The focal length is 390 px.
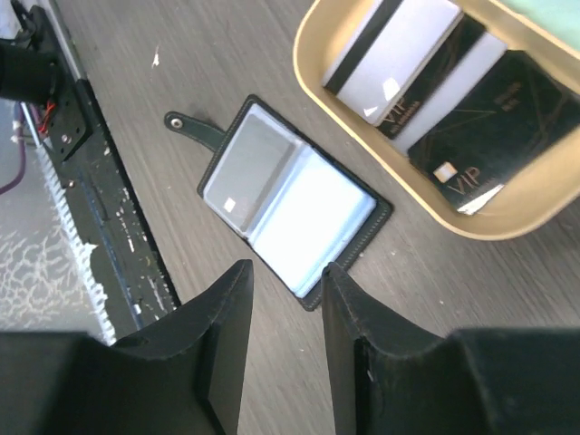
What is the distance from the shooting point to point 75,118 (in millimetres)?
455

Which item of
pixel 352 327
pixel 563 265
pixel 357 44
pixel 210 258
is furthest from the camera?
pixel 210 258

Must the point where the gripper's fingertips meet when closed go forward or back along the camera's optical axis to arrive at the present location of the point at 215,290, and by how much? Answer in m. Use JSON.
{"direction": "back", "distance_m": 0.039}

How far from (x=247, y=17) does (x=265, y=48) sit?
0.114ft

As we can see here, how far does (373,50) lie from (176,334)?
241 mm

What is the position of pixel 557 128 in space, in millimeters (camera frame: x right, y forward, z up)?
(146, 211, 49)

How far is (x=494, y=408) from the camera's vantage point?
1.18 inches

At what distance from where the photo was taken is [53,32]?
1.583 feet

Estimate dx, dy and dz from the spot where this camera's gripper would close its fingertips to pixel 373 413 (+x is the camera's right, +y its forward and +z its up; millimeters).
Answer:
(15, -90, -10)

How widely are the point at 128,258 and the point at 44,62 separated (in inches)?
9.93

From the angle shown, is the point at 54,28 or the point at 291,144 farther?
the point at 54,28

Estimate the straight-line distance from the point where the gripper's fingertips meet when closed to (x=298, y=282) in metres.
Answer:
0.16

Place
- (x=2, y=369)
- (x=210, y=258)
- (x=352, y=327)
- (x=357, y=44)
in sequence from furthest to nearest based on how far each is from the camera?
(x=210, y=258), (x=357, y=44), (x=352, y=327), (x=2, y=369)

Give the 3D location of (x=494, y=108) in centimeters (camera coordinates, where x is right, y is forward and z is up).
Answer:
(11.9, 22.7, 6.4)

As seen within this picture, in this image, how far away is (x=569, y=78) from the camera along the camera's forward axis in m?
0.20

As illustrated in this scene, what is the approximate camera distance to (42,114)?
492mm

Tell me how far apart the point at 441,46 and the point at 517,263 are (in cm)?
14.0

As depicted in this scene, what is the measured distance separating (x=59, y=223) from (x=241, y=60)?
324 millimetres

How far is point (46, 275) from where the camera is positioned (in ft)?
1.68

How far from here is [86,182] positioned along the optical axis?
1.507ft

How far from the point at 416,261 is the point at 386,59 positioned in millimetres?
136

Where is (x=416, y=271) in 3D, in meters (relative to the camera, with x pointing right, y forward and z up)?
(0.086, 0.266, -0.037)

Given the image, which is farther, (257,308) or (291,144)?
(257,308)

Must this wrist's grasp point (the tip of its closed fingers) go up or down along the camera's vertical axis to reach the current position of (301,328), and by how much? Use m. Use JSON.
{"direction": "down", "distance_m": 0.070}

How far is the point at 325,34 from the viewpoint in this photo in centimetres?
27.2

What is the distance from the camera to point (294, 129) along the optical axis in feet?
1.02

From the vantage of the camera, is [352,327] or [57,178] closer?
[352,327]
